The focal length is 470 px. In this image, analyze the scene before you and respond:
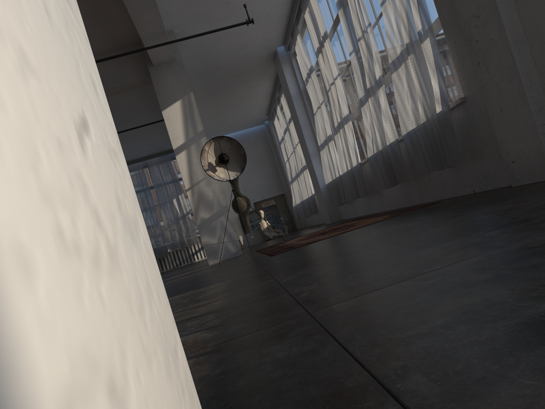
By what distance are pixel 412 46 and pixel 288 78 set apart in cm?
599

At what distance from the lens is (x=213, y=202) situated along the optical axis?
7902 mm

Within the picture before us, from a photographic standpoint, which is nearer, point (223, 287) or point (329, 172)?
point (223, 287)

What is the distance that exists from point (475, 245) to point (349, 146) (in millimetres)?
6055

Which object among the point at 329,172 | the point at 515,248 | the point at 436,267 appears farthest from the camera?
the point at 329,172

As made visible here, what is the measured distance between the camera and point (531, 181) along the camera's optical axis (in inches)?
136

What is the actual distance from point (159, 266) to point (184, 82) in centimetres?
942

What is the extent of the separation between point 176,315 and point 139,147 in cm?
1361

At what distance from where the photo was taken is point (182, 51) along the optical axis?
8911 mm

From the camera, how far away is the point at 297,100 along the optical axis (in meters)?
10.3

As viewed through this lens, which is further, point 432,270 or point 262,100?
point 262,100

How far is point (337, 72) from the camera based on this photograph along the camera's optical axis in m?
7.37

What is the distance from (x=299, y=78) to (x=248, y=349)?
9.75 metres

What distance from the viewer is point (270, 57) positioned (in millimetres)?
10600

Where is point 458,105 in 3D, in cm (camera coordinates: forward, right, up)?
(433, 152, 100)

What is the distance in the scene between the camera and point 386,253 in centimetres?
199

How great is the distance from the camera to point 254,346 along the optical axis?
107cm

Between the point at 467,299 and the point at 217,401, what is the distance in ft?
1.64

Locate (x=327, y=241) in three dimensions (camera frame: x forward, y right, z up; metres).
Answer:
(4.14, 0.31, -0.23)

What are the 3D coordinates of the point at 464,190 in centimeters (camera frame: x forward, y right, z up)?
(468, 171, 24)

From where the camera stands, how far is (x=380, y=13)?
556cm

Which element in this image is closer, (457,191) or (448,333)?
(448,333)

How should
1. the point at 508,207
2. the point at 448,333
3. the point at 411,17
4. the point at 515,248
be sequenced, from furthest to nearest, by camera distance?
the point at 411,17 → the point at 508,207 → the point at 515,248 → the point at 448,333
